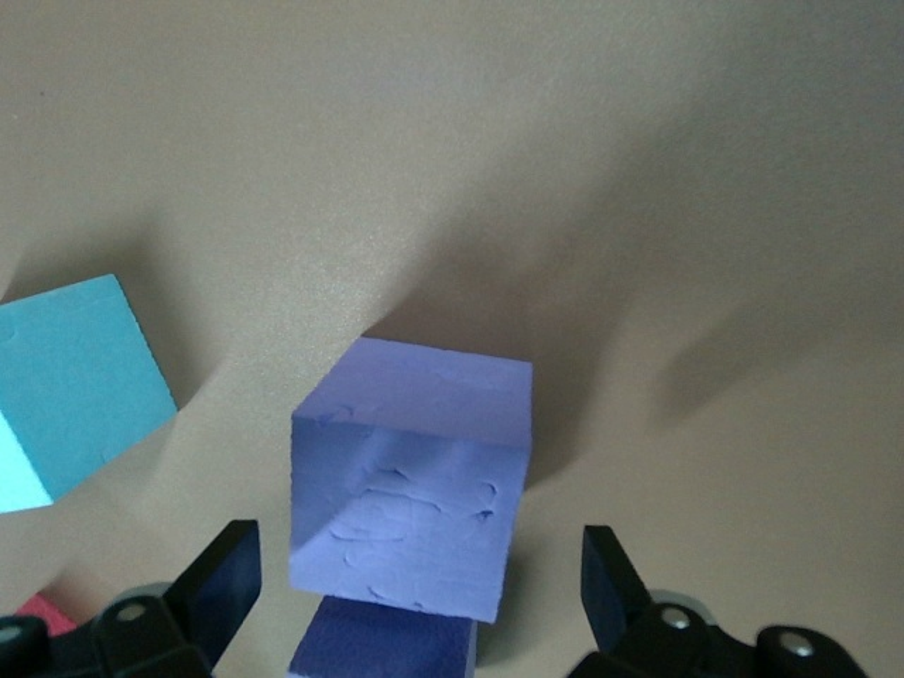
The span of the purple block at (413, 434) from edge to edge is 61mm.
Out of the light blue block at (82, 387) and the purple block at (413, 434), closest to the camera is the purple block.
